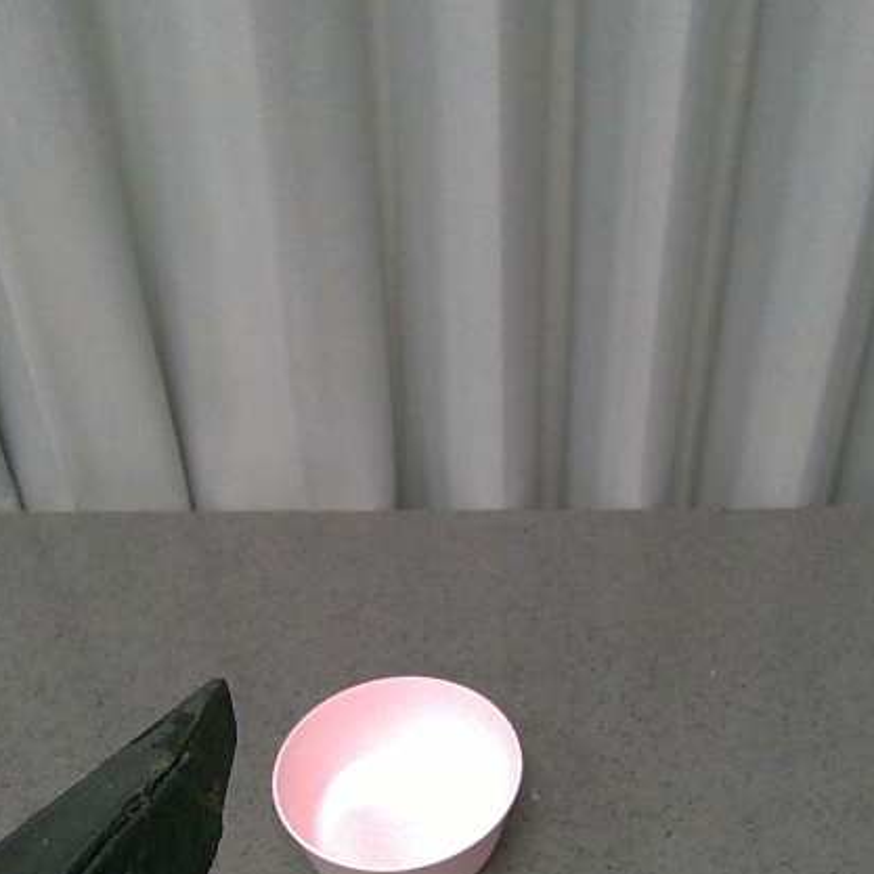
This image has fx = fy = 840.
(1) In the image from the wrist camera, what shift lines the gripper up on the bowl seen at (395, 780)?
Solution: Pointing the fingers straight at the bowl seen at (395, 780) calls for a shift of 5.9 cm to the left and 27.2 cm down.
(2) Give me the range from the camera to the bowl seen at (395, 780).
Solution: The depth at the bowl seen at (395, 780) is 43.9 cm.
